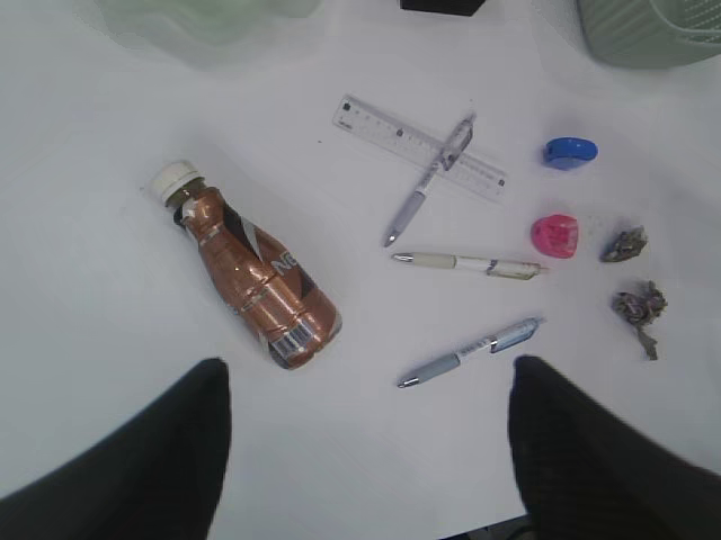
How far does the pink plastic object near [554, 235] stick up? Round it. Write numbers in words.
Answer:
Two centimetres
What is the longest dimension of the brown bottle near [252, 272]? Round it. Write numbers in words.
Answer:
Sixteen centimetres
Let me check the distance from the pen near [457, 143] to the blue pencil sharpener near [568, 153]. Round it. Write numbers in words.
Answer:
Ten centimetres
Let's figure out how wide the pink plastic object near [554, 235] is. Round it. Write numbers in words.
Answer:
Four centimetres
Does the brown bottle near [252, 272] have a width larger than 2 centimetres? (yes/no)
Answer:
Yes
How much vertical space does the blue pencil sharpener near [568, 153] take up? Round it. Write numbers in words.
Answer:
Four centimetres
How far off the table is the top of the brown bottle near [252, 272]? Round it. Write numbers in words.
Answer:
Six centimetres
